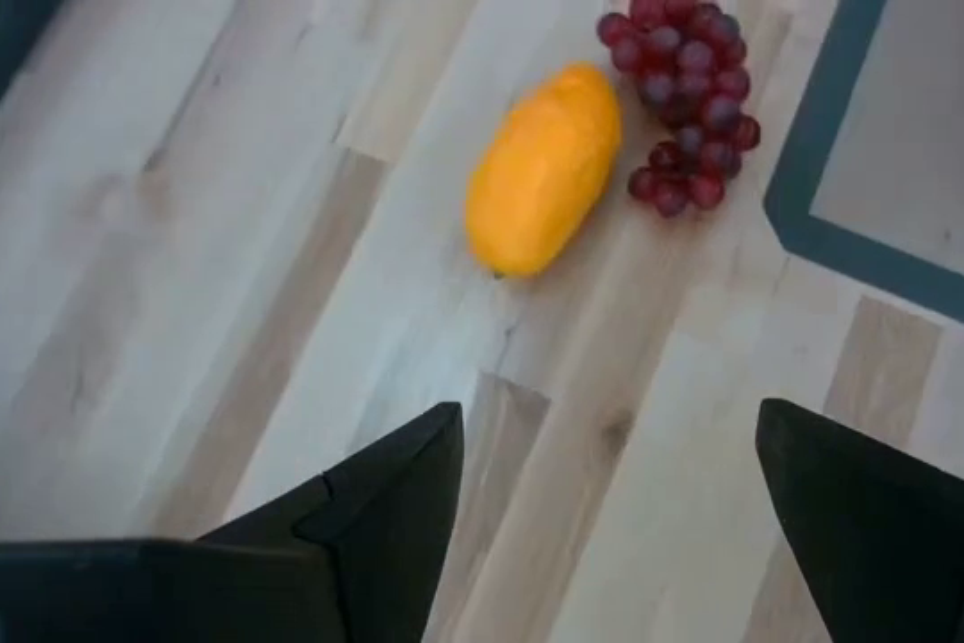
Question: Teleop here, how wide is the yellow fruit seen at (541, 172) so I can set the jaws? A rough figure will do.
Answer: Measured across, the yellow fruit seen at (541, 172) comes to 6 cm.

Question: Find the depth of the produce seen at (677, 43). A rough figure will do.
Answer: From where the picture was taken, the produce seen at (677, 43) is about 29 cm away.

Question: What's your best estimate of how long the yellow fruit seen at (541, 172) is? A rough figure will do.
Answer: The estimated length of the yellow fruit seen at (541, 172) is 11 cm.

